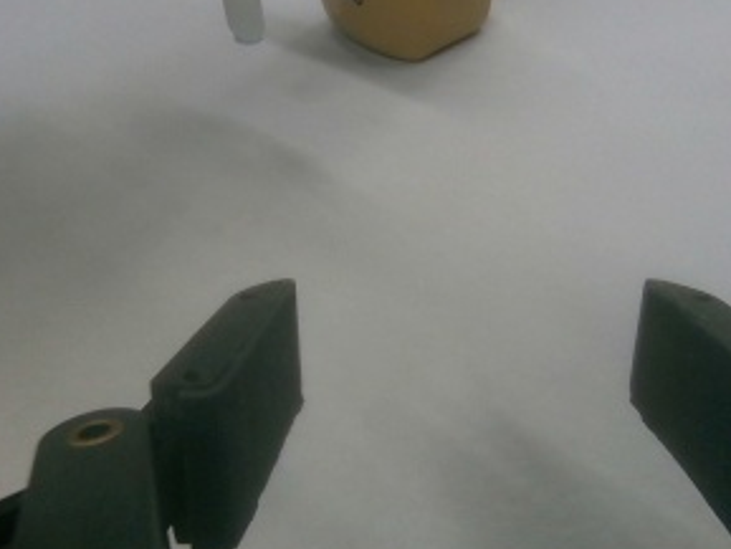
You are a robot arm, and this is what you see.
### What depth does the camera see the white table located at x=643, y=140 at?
Around 198 mm

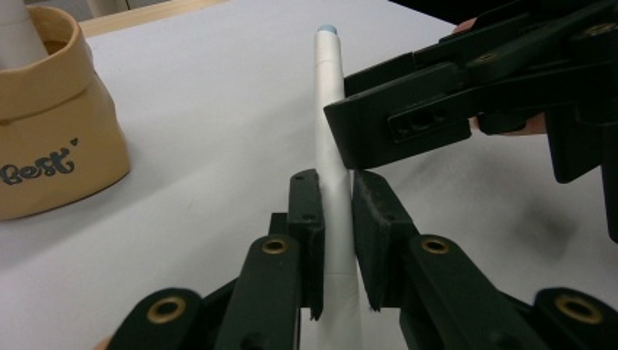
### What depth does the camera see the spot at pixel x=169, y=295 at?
Around 60 mm

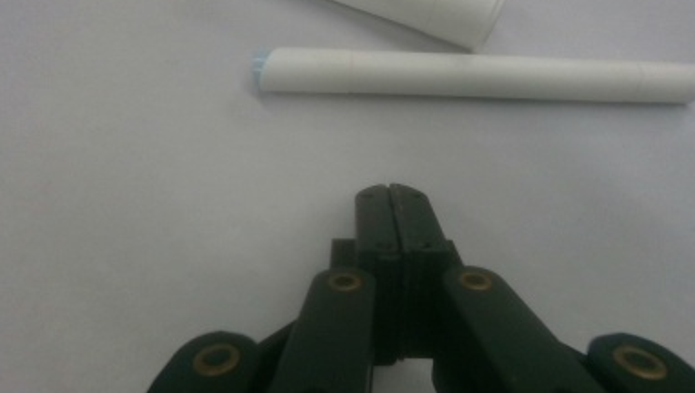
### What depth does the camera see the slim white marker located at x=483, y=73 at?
Around 122 mm

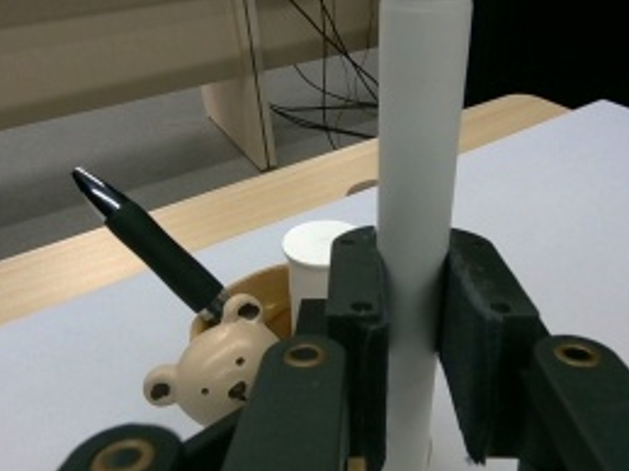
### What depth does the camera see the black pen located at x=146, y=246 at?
Around 159 mm

